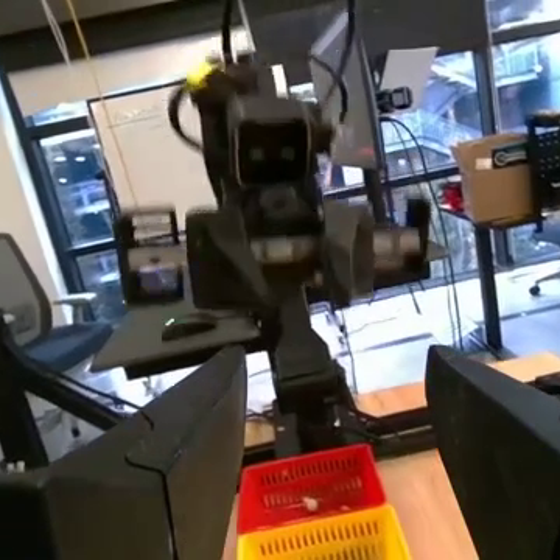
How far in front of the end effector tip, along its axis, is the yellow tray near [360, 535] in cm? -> 27.3 cm in the pointing direction.
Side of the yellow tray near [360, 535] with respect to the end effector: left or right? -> That's right.
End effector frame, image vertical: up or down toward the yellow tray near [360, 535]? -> Camera frame says down.
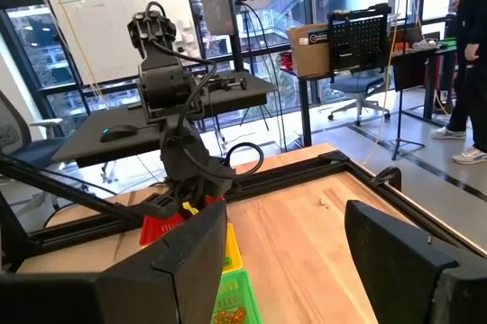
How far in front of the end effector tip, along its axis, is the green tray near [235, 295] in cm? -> 21.8 cm in the pointing direction.
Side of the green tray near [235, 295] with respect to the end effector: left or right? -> That's left.
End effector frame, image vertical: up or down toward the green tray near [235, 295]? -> Camera frame says down.
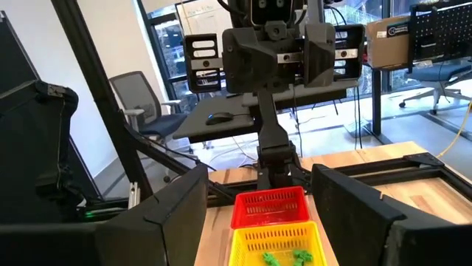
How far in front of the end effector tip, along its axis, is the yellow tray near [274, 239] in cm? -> 25.5 cm in the pointing direction.
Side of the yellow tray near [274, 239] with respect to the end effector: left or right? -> That's right.
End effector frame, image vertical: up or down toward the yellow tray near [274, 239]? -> Camera frame says down.
